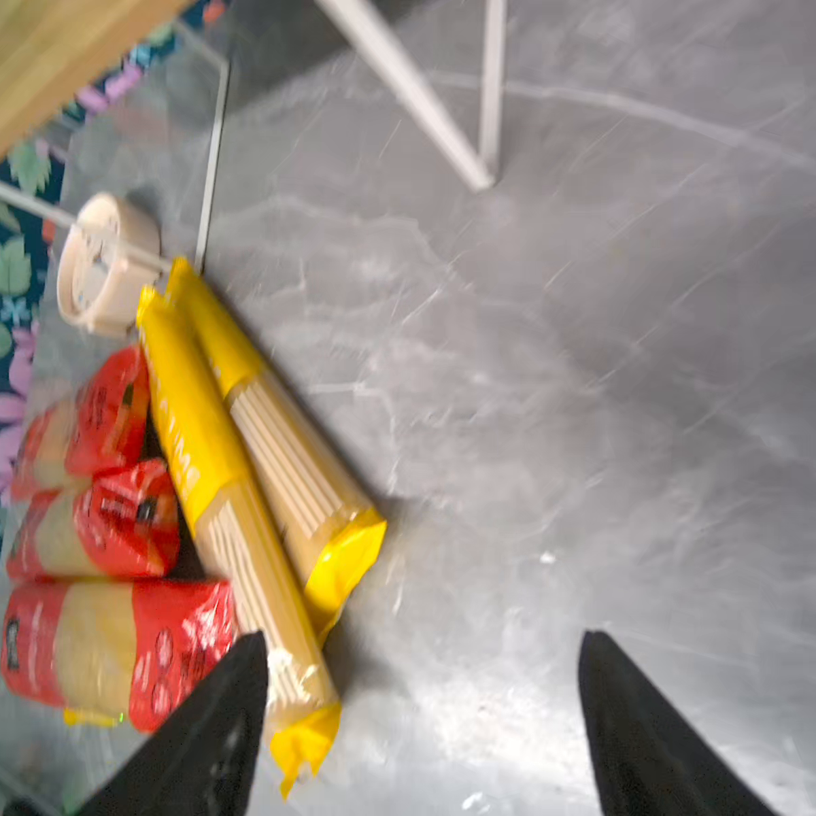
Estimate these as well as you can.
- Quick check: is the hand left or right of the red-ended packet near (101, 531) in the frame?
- right
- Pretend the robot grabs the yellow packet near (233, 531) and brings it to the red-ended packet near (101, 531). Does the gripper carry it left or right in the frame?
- left
